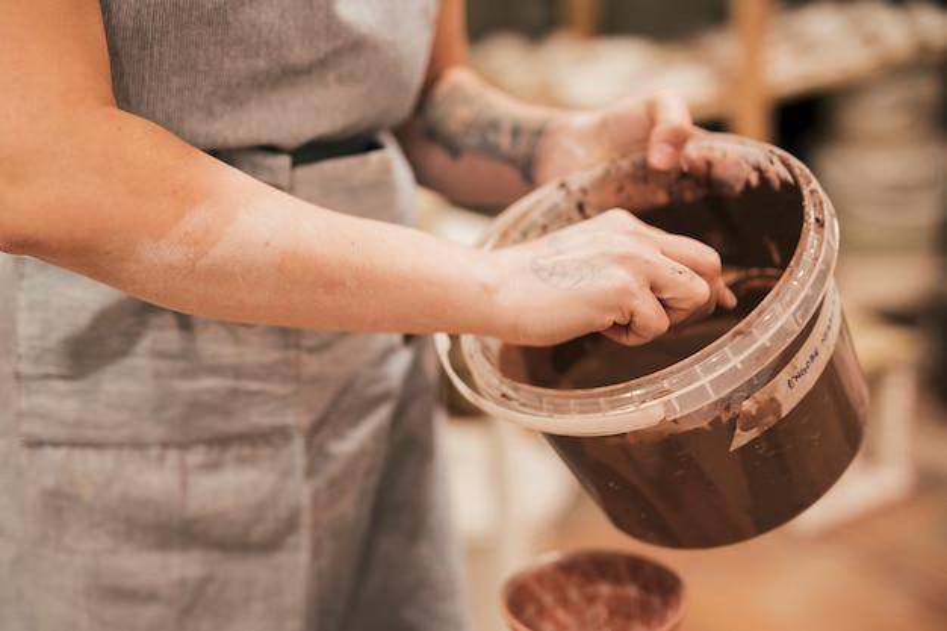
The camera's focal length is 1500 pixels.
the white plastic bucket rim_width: 20.8 cm.
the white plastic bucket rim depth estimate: 80.6 cm.
